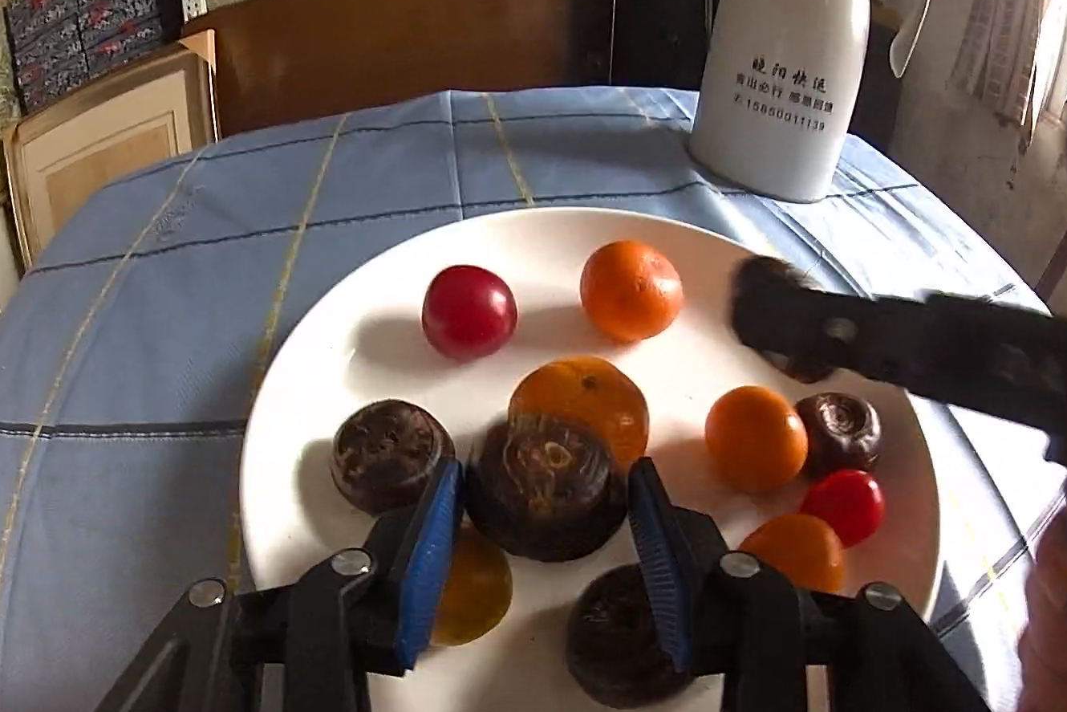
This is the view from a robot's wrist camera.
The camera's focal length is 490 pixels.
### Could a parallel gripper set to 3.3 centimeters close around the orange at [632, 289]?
no

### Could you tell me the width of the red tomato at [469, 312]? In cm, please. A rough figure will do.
4 centimeters

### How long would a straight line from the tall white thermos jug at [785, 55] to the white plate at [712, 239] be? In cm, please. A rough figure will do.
20 centimeters

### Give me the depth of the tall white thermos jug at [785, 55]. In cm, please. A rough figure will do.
30 centimeters

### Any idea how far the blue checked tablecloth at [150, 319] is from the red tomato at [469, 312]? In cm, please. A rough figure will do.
21 centimeters

